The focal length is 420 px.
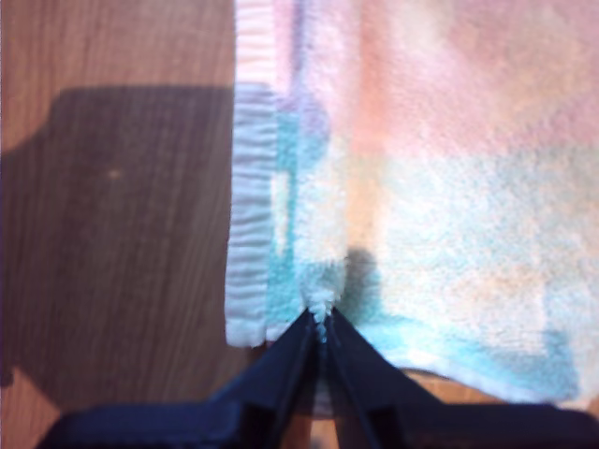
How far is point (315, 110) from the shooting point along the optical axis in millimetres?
146

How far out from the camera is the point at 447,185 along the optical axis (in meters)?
0.151

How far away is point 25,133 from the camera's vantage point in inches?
5.95

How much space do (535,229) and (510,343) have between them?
1.63 inches

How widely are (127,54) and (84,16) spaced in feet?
0.068

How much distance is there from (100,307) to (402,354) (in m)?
0.108

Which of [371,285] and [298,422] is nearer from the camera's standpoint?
[298,422]

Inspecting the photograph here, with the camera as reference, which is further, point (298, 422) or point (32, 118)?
point (32, 118)

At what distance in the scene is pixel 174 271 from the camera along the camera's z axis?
152 mm

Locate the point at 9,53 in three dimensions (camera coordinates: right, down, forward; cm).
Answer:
(-10.6, -6.3, 15.1)

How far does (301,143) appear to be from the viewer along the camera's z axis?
14.7 centimetres

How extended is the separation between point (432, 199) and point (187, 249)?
8.9 cm

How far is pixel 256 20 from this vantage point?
15.1cm

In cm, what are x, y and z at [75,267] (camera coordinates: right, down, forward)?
(-8.2, 1.3, 15.1)

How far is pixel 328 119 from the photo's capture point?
0.479 feet

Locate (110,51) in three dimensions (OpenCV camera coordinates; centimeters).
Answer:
(-7.0, -6.4, 15.2)

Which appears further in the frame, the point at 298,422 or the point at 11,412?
the point at 11,412

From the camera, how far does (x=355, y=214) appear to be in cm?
14.9

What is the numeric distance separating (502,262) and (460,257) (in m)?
0.015

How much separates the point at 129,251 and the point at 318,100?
85mm

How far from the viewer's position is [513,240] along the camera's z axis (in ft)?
0.493
